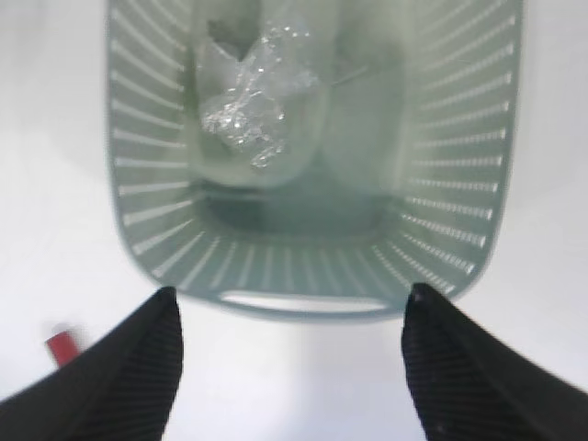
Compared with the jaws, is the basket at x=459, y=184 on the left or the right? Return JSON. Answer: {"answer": "right"}
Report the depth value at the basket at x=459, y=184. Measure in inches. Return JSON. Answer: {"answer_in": 8.6}
